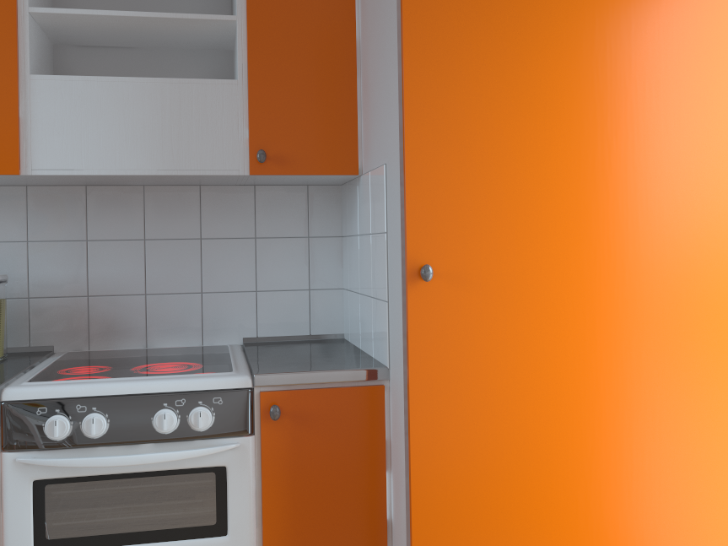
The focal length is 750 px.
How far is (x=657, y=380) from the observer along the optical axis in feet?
6.07

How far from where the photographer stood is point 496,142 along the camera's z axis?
1782mm

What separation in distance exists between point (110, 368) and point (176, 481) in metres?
0.39

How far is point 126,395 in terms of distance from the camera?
190 centimetres

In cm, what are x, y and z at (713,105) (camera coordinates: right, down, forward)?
(86, -41, 184)

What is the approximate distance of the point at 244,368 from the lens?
2.08 m

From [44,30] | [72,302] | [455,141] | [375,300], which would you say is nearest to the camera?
[455,141]

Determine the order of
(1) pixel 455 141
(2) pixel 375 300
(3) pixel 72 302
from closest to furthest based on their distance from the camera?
1. (1) pixel 455 141
2. (2) pixel 375 300
3. (3) pixel 72 302

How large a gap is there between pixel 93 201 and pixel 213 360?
2.43ft

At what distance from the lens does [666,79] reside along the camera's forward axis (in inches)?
71.9

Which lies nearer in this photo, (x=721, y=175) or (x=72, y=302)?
(x=721, y=175)

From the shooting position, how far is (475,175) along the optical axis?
1779mm

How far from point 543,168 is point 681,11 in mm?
525

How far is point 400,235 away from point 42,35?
1.33 m

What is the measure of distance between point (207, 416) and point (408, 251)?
67 cm

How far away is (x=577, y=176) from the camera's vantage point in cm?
181

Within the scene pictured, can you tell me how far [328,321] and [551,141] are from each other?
1156 millimetres

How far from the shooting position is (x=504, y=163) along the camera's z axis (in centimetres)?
179

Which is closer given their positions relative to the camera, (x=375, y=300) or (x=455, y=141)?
(x=455, y=141)

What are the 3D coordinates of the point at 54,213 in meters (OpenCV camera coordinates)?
(-1.03, -0.20, 2.47)

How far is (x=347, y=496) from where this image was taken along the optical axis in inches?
79.4

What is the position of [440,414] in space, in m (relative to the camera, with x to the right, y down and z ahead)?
(0.18, 0.34, 1.79)

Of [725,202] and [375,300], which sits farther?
[375,300]
